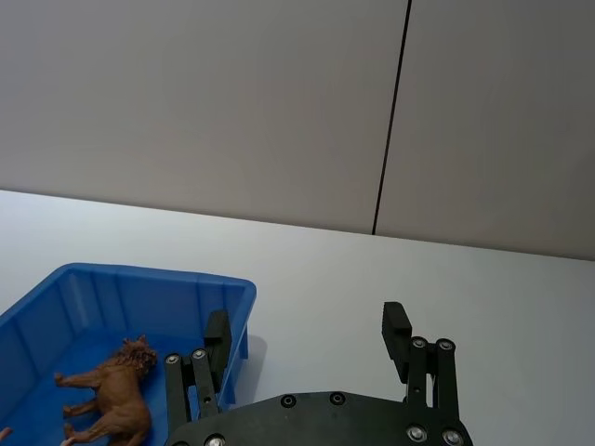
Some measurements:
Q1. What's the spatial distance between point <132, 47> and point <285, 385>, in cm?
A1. It's about 46.6 cm.

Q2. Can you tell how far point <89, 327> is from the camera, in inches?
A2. Close to 13.6 in.

